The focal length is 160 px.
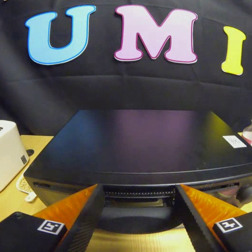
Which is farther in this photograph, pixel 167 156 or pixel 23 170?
pixel 23 170

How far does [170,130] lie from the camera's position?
0.248 metres

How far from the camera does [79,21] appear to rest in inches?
19.20

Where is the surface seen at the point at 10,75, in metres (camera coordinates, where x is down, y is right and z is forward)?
(-0.270, -0.546, 0.545)

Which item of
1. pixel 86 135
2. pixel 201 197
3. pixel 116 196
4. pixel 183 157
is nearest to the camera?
pixel 201 197

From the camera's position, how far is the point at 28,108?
0.633 m

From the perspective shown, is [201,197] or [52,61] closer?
[201,197]

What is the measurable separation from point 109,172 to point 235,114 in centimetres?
87.6

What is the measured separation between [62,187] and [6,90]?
71.4cm

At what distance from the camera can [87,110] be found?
1.125 feet

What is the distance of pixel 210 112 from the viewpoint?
31.7cm

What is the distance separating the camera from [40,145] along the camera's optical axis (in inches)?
21.49

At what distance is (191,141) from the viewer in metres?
0.213

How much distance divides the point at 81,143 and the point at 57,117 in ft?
1.709

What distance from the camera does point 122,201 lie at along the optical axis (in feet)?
0.483

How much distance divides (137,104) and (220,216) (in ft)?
2.073

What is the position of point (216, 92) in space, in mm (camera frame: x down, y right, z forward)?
(-198, 446, 672)

